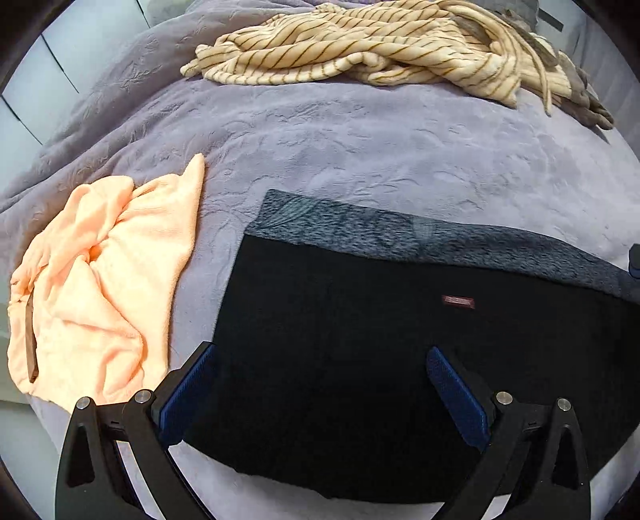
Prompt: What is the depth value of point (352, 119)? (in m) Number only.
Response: 0.184

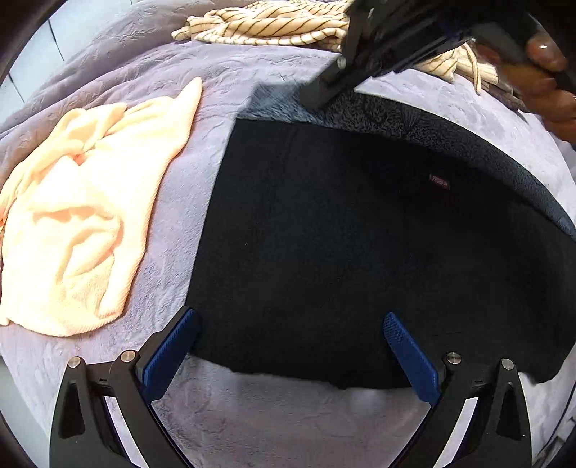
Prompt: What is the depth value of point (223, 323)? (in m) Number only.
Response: 0.111

